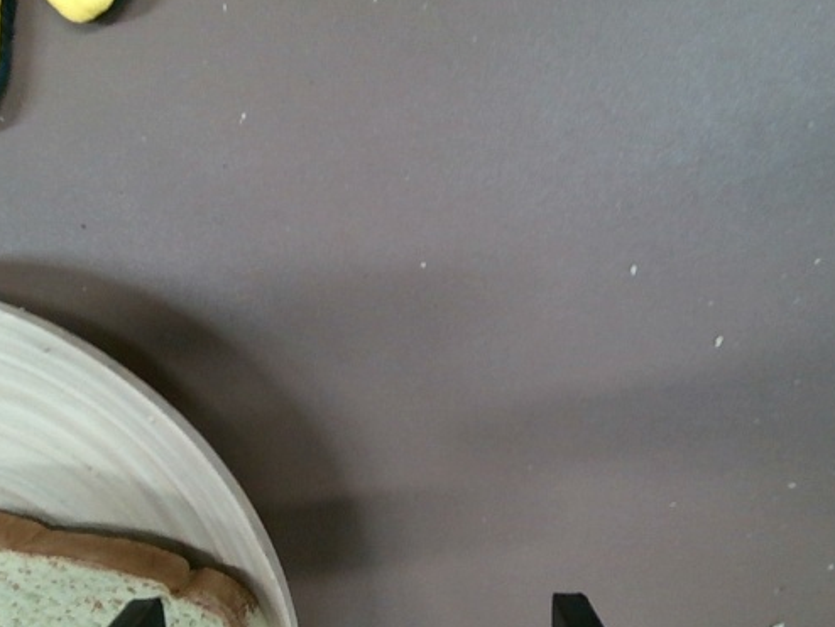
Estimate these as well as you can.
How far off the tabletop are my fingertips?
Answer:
3.9 inches.
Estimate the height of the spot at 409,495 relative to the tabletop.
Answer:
0.0 inches.
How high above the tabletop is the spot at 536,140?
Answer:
0.0 inches.
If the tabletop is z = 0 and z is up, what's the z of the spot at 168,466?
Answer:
1.1 inches.
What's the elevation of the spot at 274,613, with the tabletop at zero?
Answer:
1.2 inches.
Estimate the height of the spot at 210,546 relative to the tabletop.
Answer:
0.9 inches.
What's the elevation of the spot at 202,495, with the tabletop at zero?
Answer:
1.1 inches.
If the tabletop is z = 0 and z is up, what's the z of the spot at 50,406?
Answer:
1.0 inches.
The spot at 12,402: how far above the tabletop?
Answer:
0.9 inches.
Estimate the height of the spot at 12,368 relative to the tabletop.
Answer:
1.2 inches.
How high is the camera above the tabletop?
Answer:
9.7 inches.
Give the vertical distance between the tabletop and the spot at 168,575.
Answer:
1.4 inches.
